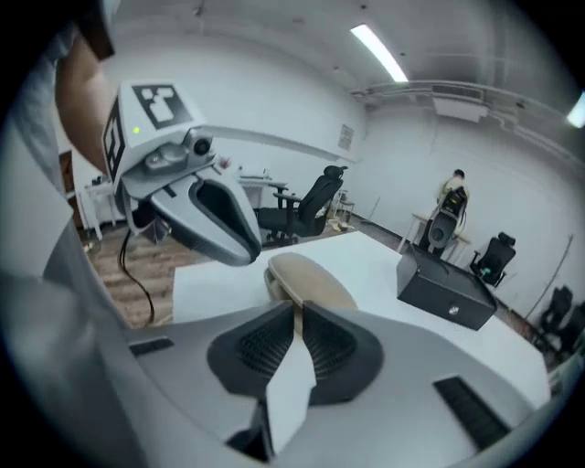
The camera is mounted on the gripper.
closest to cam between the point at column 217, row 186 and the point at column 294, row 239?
The point at column 217, row 186.

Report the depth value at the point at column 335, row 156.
2.97 meters.

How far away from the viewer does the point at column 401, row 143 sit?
2.29 meters.

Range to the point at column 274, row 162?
2.37 meters.

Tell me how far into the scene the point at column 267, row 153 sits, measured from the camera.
2.22 meters.

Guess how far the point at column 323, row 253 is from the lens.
0.36 meters.

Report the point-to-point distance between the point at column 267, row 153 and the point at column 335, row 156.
1.67 meters.

